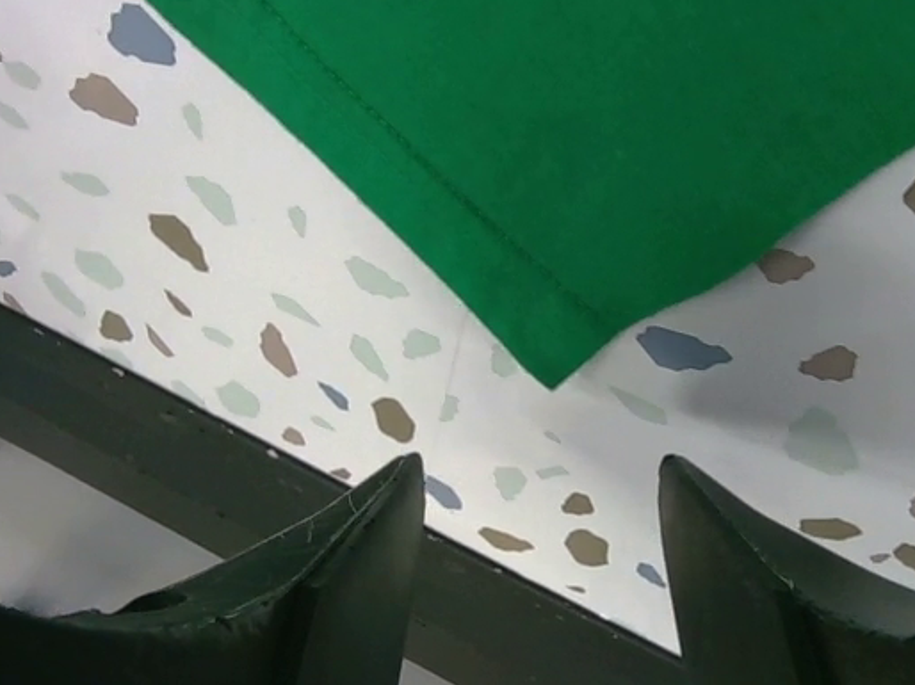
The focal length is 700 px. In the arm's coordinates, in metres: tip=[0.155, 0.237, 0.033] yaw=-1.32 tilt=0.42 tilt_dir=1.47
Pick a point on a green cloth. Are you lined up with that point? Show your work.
Green cloth: at (590, 130)
Where the gripper would land: (586, 387)
Offset right in the image ≈ 0.000 m
Offset up in the image ≈ 0.064 m
Image right, in the arm's axes = (cos(yaw), sin(yaw)) = (cos(-1.32), sin(-1.32)) = (0.248, -0.969)
Image up, in the arm's axes = (-sin(yaw), cos(yaw)) = (0.969, 0.248)
Move = offset right × image right + offset up × image up = 0.000 × (0.248, -0.969) + 0.064 × (0.969, 0.248) = (0.062, 0.016) m
New position = tip + move = (0.155, 0.237) + (0.062, 0.016) = (0.217, 0.253) m
Length of the move = √(0.062² + 0.016²) = 0.064 m
Lined up (within 0.02 m)? 0.064 ≥ 0.02, so no
